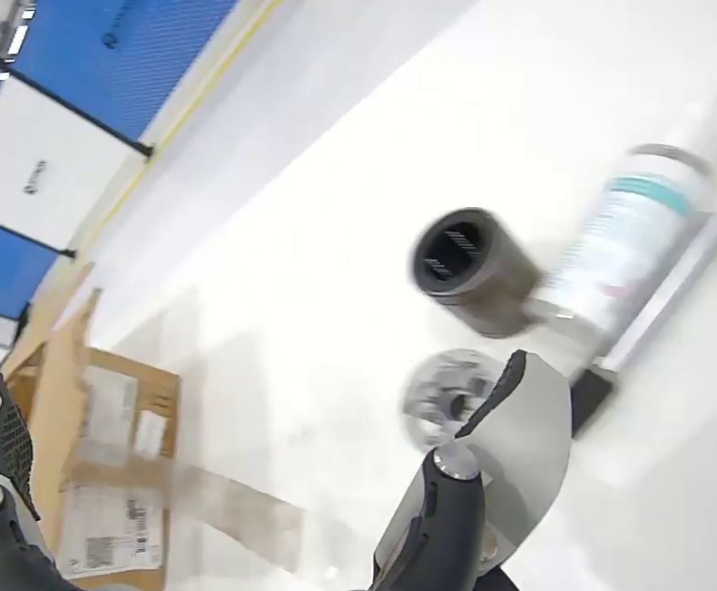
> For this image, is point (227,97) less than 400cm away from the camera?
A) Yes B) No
A)
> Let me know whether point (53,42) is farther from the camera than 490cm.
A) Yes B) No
B)
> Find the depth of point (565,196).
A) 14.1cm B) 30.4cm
B)
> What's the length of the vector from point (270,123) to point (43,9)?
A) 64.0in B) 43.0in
A)
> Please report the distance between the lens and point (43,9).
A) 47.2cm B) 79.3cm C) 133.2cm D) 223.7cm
D)
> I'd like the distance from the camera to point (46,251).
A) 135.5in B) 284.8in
A)
